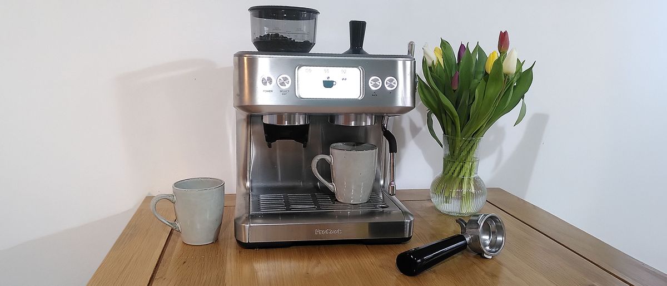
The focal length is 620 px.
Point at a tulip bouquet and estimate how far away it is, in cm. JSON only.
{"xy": [467, 112], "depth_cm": 113.2}
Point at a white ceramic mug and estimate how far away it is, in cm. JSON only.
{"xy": [195, 209], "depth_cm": 98.8}
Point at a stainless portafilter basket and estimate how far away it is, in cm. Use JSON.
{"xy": [469, 238], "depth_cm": 99.8}
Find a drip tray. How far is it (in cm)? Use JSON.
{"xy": [313, 203], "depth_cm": 105.8}
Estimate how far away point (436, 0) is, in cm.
130.5
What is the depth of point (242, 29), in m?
1.229
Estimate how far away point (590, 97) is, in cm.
144.8
